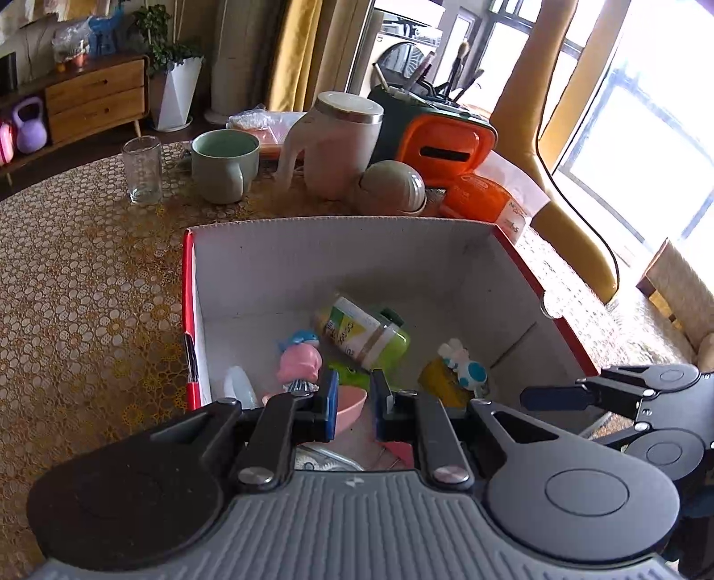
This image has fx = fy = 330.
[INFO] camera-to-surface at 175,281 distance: 12.1 inches.
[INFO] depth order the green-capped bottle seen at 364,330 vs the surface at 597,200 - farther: The surface at 597,200.
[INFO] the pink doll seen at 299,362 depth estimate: 10.1 inches.
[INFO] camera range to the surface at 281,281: 11.3 inches.
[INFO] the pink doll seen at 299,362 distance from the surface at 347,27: 65.9 inches.
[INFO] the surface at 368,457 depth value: 9.5 inches.
